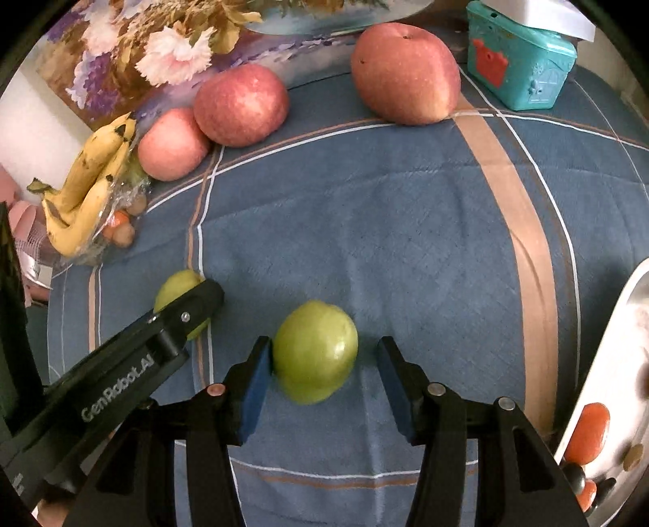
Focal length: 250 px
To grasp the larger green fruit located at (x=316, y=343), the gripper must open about 38 mm.
